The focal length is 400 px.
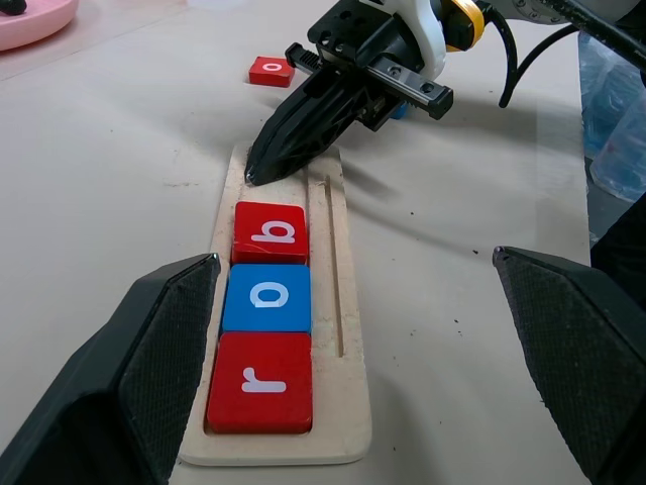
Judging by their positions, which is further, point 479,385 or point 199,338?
point 479,385

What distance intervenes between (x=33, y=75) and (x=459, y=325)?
0.327 m

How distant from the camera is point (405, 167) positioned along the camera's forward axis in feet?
0.769

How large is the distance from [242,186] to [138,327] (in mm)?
149

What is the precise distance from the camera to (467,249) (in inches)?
7.49

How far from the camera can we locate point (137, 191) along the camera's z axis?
20.1 centimetres

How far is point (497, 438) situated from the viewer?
12.8 cm

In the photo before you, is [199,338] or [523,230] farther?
[523,230]

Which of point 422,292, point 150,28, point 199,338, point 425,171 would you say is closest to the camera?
point 199,338

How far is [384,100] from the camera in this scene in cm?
21.3

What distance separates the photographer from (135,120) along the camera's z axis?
0.812 ft

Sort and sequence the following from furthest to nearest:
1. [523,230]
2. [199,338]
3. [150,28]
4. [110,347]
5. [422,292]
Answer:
[150,28] → [523,230] → [422,292] → [199,338] → [110,347]

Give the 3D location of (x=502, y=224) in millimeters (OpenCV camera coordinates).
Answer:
(93, -9, 205)

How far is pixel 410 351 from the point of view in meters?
0.149

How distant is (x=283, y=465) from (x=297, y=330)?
1.67 inches

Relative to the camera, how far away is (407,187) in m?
0.220

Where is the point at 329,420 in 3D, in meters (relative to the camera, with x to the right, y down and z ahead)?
(0.002, 0.058, 0.128)

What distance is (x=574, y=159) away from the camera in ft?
0.851

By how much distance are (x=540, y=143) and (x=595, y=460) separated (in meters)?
0.251

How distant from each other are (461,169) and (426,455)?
0.550ft

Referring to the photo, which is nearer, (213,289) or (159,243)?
(213,289)

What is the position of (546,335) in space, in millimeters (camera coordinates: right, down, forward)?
(45, 19, 79)

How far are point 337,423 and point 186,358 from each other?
0.224 feet
